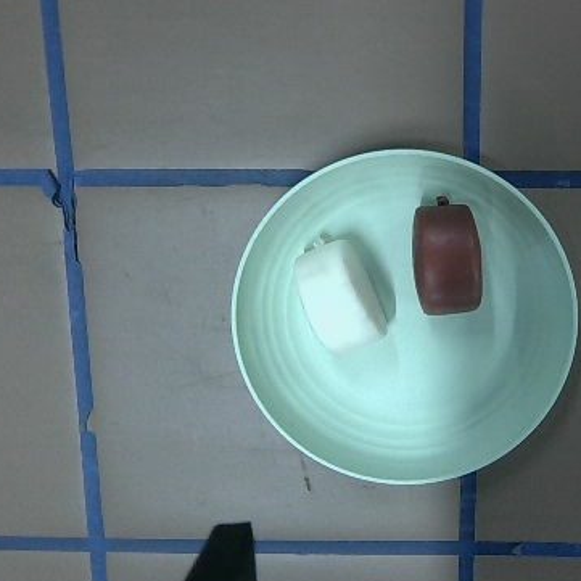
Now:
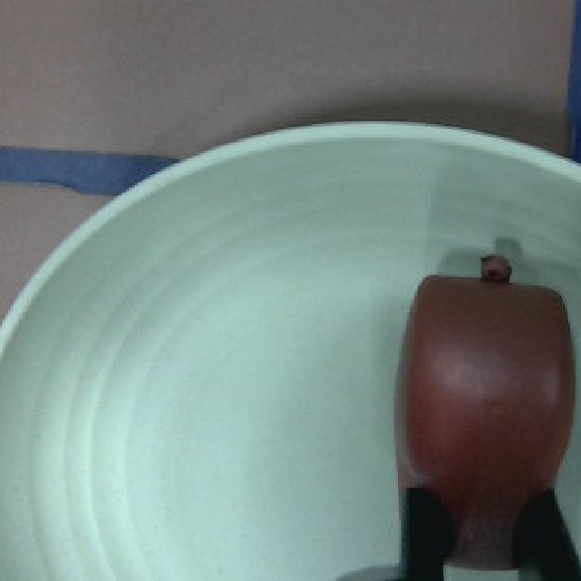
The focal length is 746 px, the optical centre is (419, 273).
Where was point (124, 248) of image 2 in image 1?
[300, 202]
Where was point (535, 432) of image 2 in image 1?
[459, 251]
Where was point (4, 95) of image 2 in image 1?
[239, 148]
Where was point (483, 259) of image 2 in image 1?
[437, 198]
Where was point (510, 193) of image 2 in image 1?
[445, 174]
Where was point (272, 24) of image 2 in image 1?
[350, 116]
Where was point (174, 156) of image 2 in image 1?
[310, 169]
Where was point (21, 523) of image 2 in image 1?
[250, 325]
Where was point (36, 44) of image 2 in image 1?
[254, 127]
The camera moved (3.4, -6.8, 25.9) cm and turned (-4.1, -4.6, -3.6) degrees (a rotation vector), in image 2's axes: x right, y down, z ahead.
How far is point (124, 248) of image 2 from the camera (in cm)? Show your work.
Match in image 1: (300, 202)
Lens distortion: small
Corrected for the turn = (300, 202) rotated by (4.1, 4.6, 3.6) degrees = (366, 143)
Disparity in x = 366 - 124 = 242 px
Pixels from centre = 366 - 419 = -53 px
Depth = (focal length * move right - pixels from centre * move ahead) / disparity = (746 * 3.4 - (-53) * 25.9) / 242 = (2536.4 - (-1372.7)) / 242 = 3909.1 / 242 = 16.2 cm
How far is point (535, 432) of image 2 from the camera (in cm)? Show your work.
Match in image 1: (459, 251)
Lens distortion: small
Corrected for the turn = (459, 251) rotated by (4.1, 4.6, 3.6) degrees = (523, 201)
Disparity in y = 201 - 432 = -231 px
Pixels from centre = 201 - 273 = -72 px
Depth = (focal length * move down - pixels from centre * move ahead) / disparity = (746 * (-6.8) - (-72) * 25.9) / (-231) = (-5072.8 - (-1864.8)) / (-231) = -3208 / (-231) = 13.9 cm
